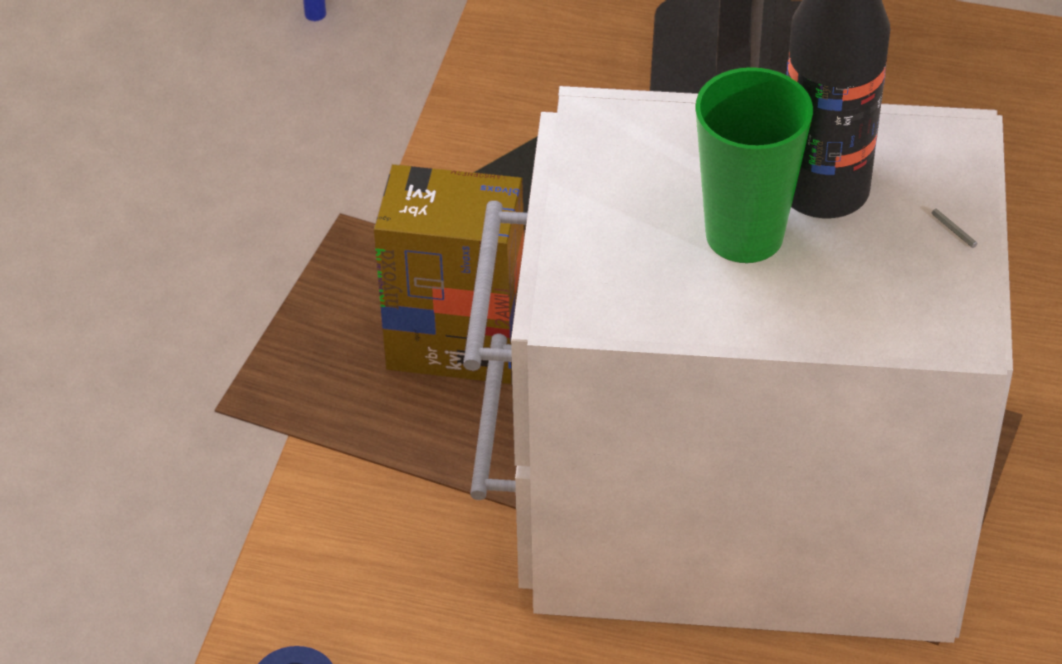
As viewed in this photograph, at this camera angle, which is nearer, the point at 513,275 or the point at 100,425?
the point at 513,275

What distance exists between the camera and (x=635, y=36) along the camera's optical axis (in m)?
2.154

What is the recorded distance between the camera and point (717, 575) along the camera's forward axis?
1703 mm

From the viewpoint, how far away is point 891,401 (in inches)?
60.99

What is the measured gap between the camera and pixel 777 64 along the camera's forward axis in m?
2.114

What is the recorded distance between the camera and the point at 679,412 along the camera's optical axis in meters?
1.576

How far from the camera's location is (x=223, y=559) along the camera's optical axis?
8.694 ft

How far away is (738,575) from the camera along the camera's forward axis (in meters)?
1.701

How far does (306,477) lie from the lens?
1843 millimetres

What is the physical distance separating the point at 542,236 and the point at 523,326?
0.227 feet

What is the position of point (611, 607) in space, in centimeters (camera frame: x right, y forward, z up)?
(5.6, 174.4, -19.2)

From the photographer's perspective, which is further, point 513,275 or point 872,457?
point 513,275

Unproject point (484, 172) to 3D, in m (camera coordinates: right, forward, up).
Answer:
(-0.038, 2.033, 0.129)

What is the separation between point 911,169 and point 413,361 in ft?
1.450

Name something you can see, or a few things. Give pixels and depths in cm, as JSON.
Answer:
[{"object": "cup", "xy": [750, 173], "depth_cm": 151.3}, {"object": "box", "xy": [443, 267], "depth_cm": 180.8}]

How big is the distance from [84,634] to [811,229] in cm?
123.5

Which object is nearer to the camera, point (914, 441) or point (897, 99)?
point (914, 441)

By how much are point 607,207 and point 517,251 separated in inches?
9.05
